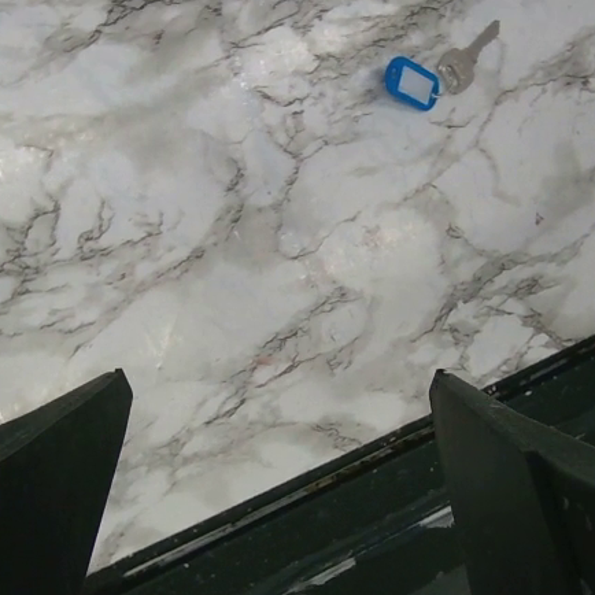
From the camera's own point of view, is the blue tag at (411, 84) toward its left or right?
Right.

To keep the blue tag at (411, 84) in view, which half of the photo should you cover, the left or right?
Left.

